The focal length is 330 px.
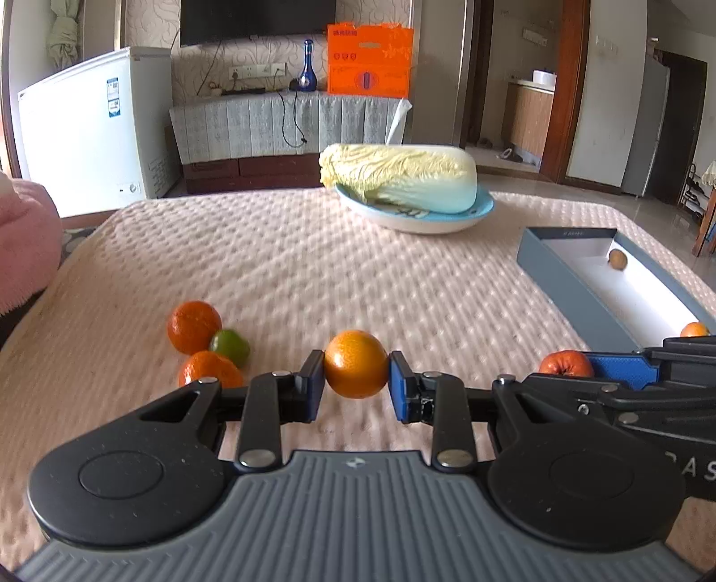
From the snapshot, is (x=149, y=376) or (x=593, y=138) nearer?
(x=149, y=376)

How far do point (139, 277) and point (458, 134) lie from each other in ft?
7.17

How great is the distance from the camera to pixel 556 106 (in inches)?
82.91

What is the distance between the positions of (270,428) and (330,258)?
26.2 cm

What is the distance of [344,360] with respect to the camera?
14.0 cm

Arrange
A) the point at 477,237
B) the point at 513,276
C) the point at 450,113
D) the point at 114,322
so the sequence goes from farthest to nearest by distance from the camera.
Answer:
the point at 450,113 → the point at 477,237 → the point at 513,276 → the point at 114,322

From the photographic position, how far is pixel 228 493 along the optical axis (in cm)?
4.9

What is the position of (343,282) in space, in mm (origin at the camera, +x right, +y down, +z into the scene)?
(-12, 2, 296)

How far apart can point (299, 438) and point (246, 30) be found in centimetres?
209.4

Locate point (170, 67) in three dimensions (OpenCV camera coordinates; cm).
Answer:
(-110.5, -126.0, 144.7)

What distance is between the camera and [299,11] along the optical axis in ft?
4.70

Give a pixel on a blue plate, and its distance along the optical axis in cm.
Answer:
[415, 220], 33.7 cm

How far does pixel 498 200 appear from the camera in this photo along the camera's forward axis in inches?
19.19

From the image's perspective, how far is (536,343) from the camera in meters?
0.24

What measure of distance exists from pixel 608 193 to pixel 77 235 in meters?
3.55

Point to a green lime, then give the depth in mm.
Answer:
[230,346], 199 mm

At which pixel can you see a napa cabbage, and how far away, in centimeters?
(398, 177), 38.0 centimeters

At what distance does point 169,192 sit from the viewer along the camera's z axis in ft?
5.49

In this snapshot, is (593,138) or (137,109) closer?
(137,109)

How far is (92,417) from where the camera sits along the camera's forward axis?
0.510ft
